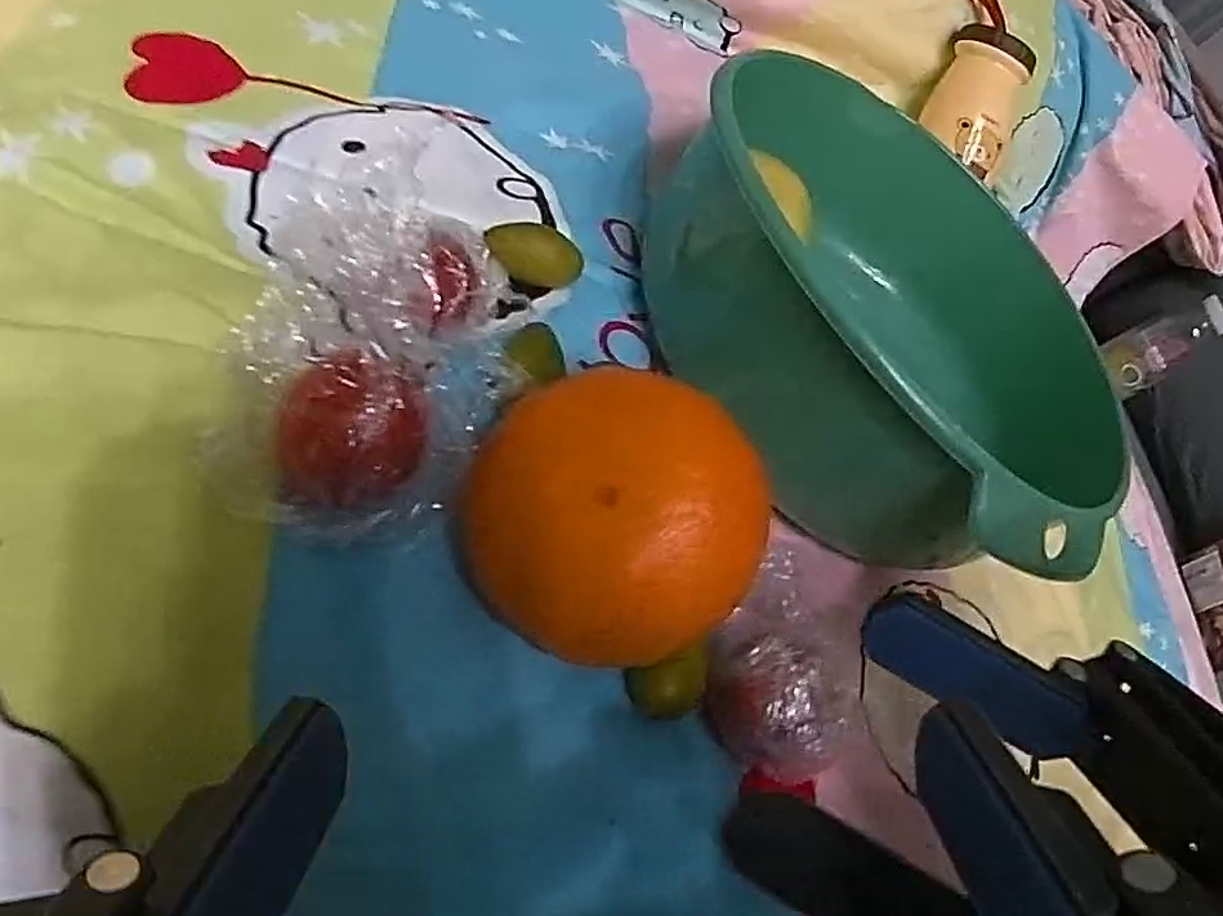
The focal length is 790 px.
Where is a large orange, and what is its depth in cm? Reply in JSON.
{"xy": [612, 527], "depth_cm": 14.8}
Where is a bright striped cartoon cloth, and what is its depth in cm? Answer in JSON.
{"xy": [32, 271], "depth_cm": 13.6}
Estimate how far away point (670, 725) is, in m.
0.19
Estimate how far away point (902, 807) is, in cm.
21.5
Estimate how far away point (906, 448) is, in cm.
19.6
